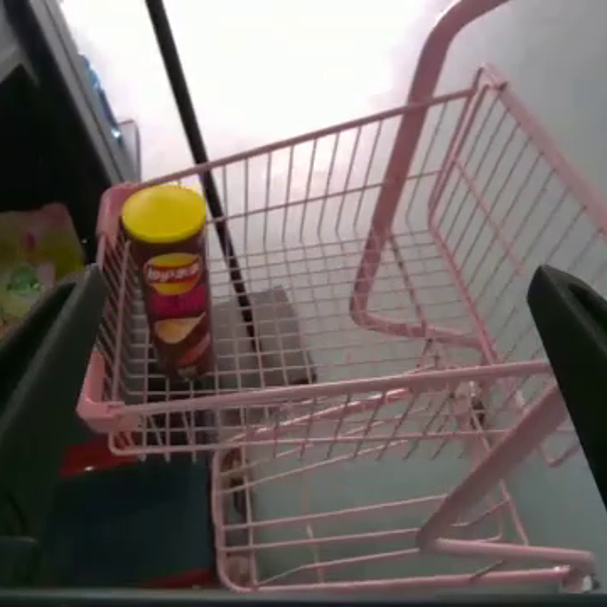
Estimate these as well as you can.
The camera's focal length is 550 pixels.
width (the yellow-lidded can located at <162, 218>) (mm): 57
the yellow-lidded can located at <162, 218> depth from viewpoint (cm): 45.3
